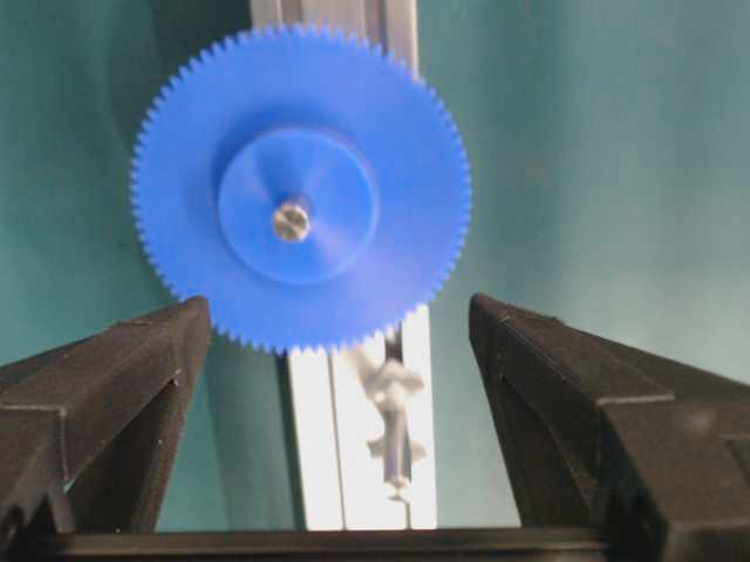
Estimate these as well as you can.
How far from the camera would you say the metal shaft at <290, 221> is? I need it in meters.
The camera is 0.235 meters from the metal shaft at <290, 221>.
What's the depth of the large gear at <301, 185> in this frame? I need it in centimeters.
It's 24.8 centimeters away.
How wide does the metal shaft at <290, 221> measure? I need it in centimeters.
1.1 centimeters
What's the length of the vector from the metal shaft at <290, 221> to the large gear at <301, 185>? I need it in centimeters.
The distance is about 1.9 centimeters.
